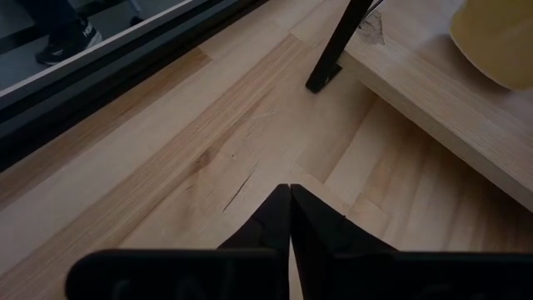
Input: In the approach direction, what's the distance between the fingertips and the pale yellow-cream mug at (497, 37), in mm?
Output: 86 millimetres
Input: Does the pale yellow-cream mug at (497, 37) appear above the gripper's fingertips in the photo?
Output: yes
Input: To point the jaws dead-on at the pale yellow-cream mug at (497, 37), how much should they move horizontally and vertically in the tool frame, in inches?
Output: right: 5.3 inches, up: 2.6 inches
